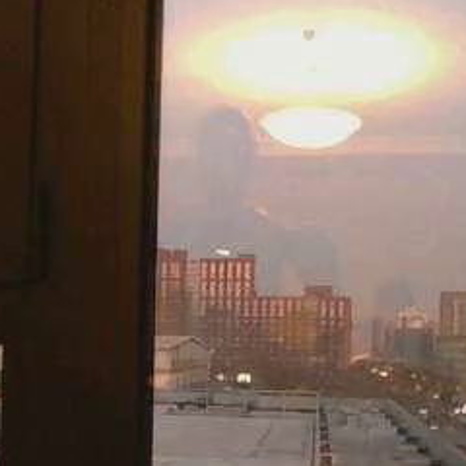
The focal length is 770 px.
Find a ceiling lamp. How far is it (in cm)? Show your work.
Position in the image: (301, 127)
Edge pixels: (263, 128), (360, 128)
Apparent size = 360 − 263 = 97 px
Physical size ≈ 7.1 cm
Distance = focal length × physical size / apparent size = 770 × 7.1 / 97 = 56.4 cm
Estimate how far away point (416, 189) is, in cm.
56.0
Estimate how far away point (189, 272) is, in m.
0.565
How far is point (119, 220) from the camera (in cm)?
51.2
